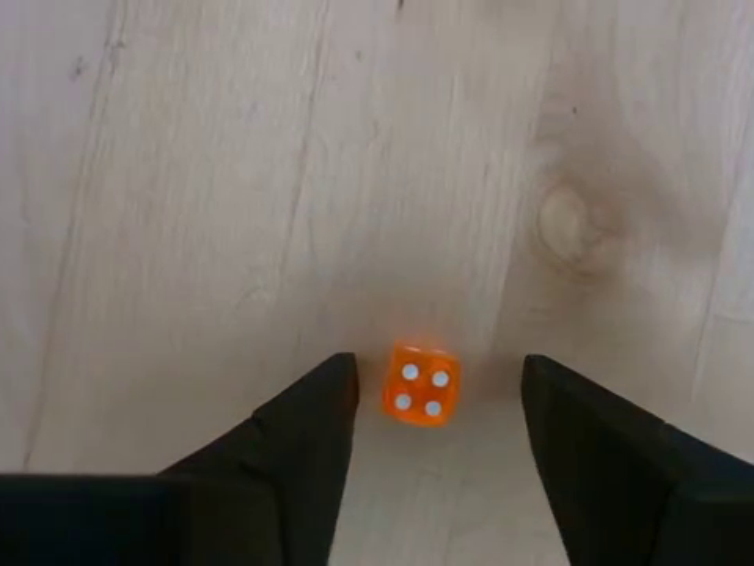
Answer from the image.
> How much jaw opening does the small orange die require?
0.6 in
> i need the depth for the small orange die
4.4 in
